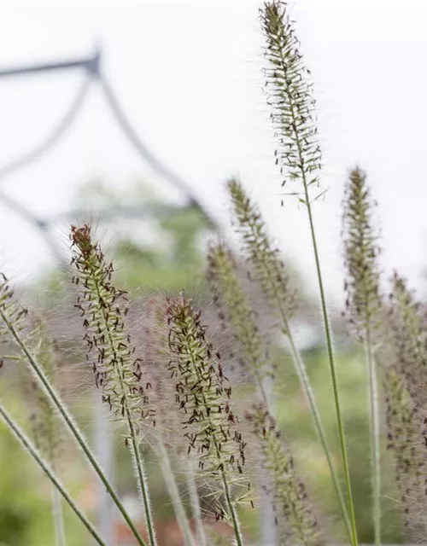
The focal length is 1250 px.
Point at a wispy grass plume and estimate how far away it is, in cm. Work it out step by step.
Position in the image: (365, 305)
Opposite edges: (358, 167), (378, 543)
Apparent span = sqrt((378 - 358)^2 + (543 - 167)^2) = 377 px
Physical span ≈ 19.7 cm
Depth = focal length * physical span / apparent span = 1250 * 19.7 / 377 = 65.3 cm
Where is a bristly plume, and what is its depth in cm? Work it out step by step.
Position in the image: (206, 403)
Opposite edges: (177, 299), (233, 524)
Apparent span = sqrt((233 - 177)^2 + (524 - 299)^2) = 232 px
Physical span ≈ 10.0 cm
Depth = focal length * physical span / apparent span = 1250 * 10.0 / 232 = 53.9 cm
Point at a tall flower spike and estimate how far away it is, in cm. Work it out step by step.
Position in the image: (281, 304)
Opposite edges: (232, 179), (355, 543)
Apparent span = sqrt((355 - 232)^2 + (543 - 179)^2) = 384 px
Physical span ≈ 20.3 cm
Depth = focal length * physical span / apparent span = 1250 * 20.3 / 384 = 66.1 cm
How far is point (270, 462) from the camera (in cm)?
63.0
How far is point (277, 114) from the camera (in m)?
0.578
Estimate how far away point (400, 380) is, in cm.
66.1
